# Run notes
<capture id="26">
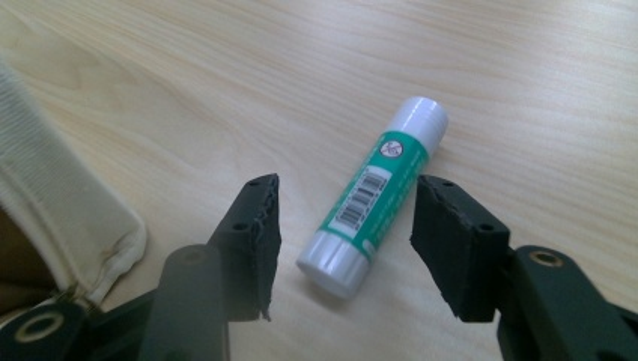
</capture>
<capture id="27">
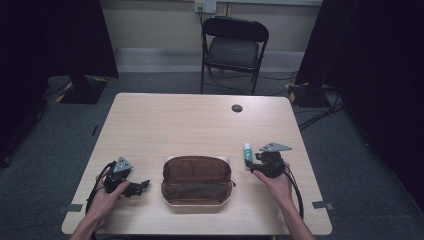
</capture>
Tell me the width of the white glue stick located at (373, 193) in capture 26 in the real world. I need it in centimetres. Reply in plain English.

2.3 centimeters or so.

